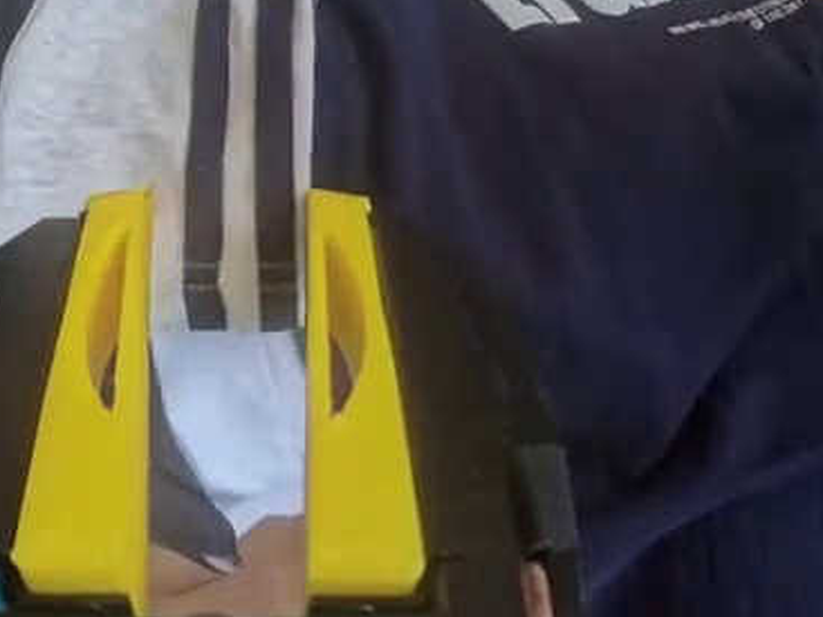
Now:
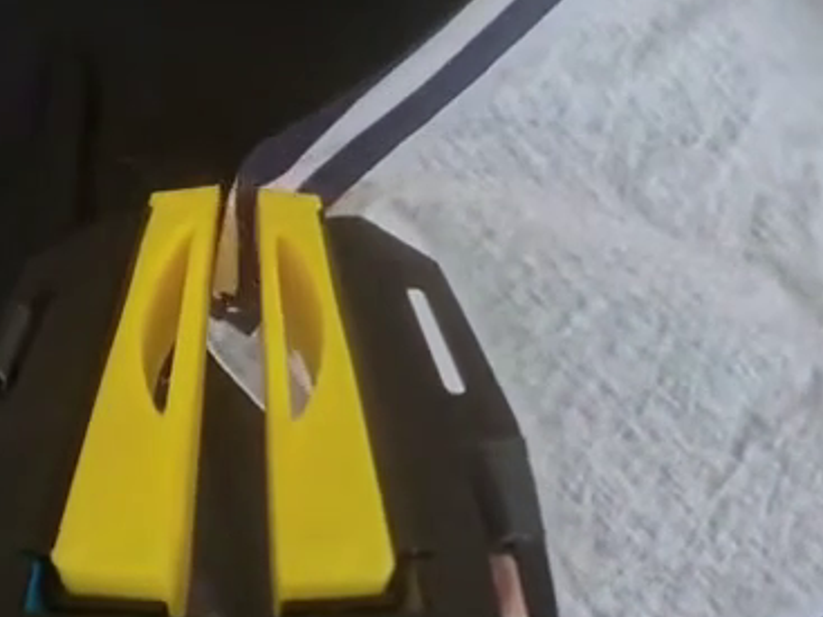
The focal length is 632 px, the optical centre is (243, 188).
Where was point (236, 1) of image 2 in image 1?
out of view
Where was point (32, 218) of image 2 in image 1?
out of view
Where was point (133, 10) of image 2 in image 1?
out of view
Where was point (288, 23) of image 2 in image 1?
out of view
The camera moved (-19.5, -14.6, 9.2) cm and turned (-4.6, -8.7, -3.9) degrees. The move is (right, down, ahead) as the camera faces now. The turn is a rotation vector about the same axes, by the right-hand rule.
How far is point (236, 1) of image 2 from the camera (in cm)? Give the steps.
In image 1: out of view, so can't triangulate
Depth ≈ 26.1 cm
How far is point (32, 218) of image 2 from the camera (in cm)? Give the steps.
In image 1: out of view, so can't triangulate
Depth ≈ 25.4 cm
